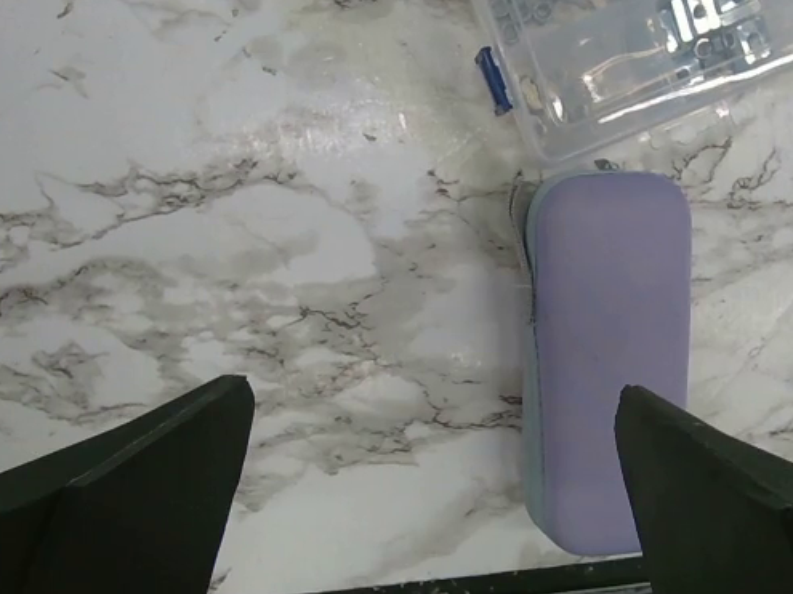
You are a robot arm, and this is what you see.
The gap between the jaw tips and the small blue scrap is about 7.6 inches.
